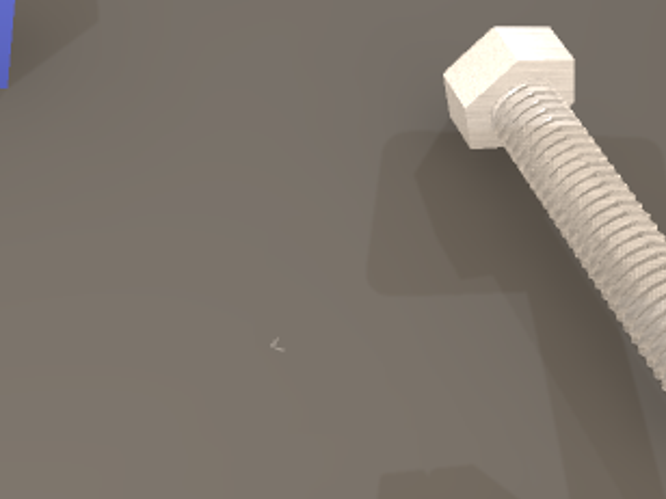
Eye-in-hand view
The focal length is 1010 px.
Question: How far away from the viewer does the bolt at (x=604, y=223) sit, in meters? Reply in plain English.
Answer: The distance between the lens and the bolt at (x=604, y=223) is 0.185 meters.

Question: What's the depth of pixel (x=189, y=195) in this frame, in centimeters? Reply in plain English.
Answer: Looking through the camera, pixel (x=189, y=195) is about 18.5 centimeters away.

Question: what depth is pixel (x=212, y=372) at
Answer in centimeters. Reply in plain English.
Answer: Pixel (x=212, y=372) appears at a camera distance of 16.1 centimeters.

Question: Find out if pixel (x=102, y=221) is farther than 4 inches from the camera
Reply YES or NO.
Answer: YES

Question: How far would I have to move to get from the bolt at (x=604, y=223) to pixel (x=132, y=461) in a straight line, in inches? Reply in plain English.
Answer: The segment joining the bolt at (x=604, y=223) and pixel (x=132, y=461) has a length of 3.7 inches.

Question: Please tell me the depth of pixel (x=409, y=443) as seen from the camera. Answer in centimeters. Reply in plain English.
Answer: The range from the camera to pixel (x=409, y=443) is 16.3 centimeters.

